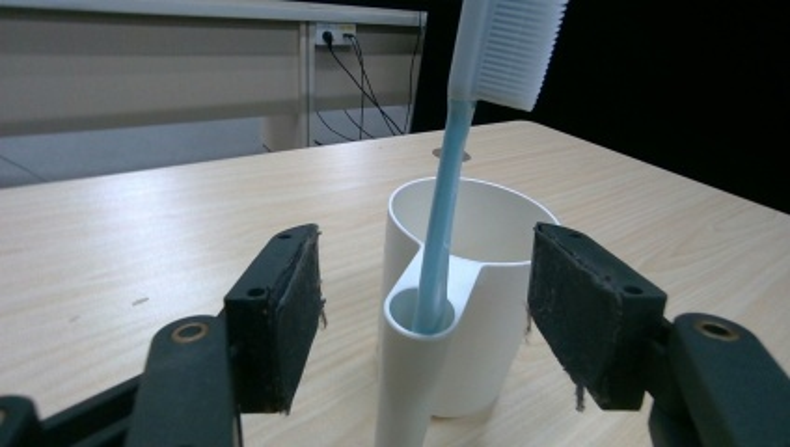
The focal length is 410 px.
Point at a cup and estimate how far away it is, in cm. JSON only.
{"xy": [464, 380], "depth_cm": 18.1}
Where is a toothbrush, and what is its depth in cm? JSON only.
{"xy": [509, 28], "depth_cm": 7.0}
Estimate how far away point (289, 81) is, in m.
1.53
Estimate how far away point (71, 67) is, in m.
1.14
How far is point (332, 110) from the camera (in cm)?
172.5
